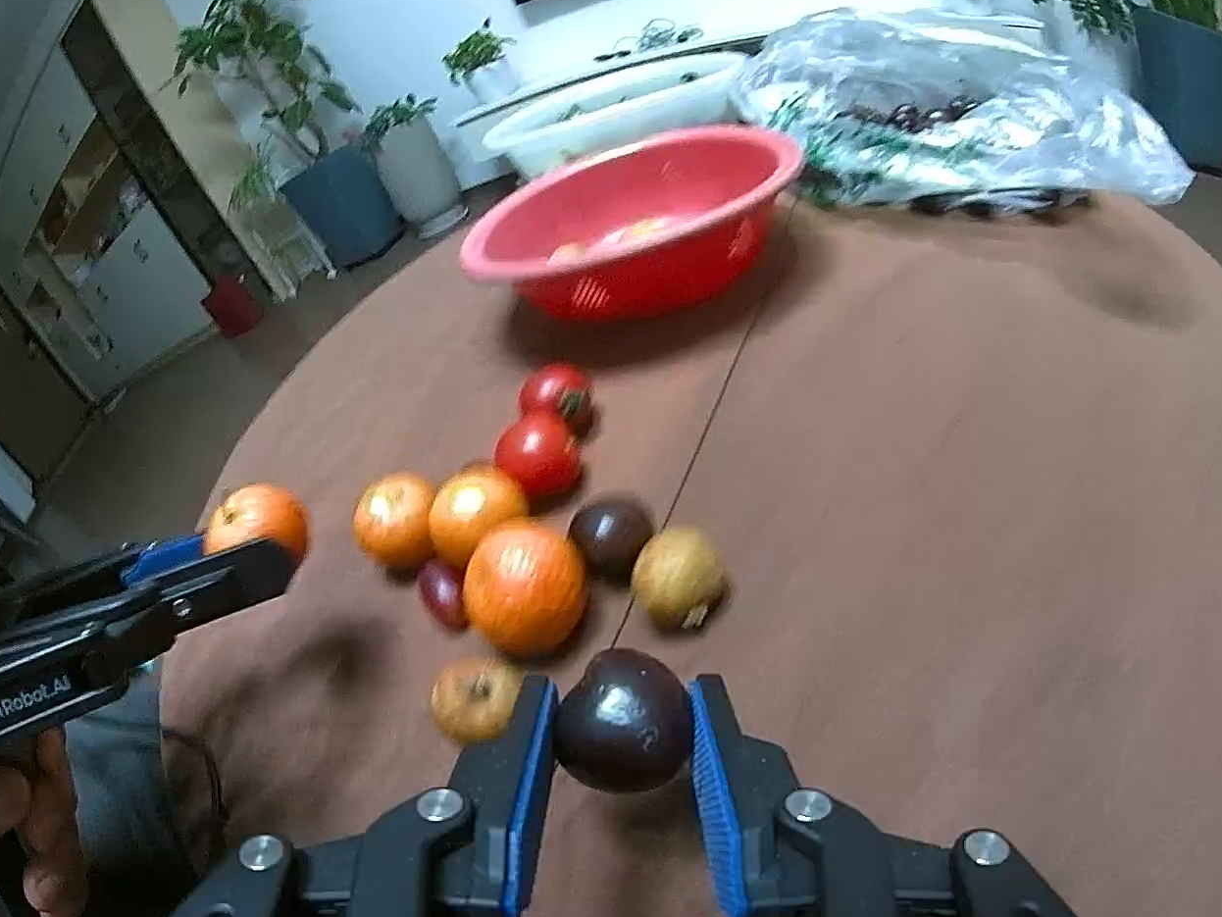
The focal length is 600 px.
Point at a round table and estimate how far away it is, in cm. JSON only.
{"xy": [1057, 498], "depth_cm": 16.0}
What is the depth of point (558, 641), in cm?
18.3
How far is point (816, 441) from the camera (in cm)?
20.9
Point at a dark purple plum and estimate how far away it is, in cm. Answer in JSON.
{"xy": [623, 721], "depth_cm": 10.9}
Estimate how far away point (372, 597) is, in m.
0.24
